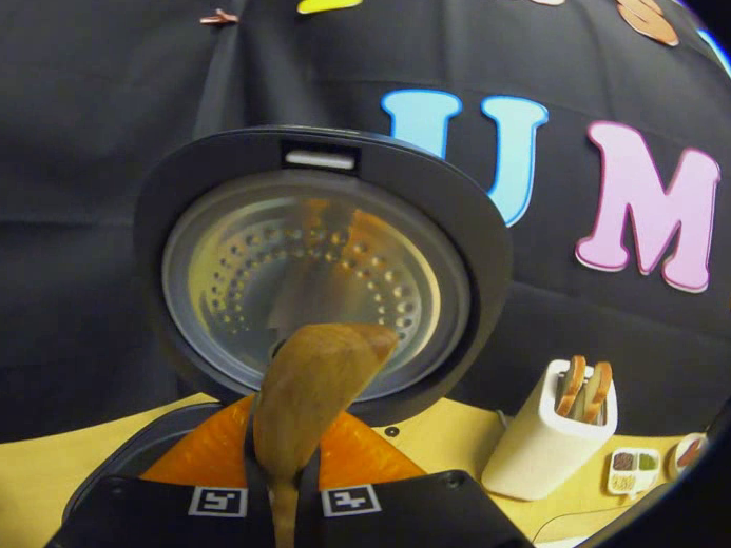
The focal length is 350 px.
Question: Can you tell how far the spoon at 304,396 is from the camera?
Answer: 7.9 cm

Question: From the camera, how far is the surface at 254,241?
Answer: 18.1 cm

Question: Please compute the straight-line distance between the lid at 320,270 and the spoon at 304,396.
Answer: 12.0 cm

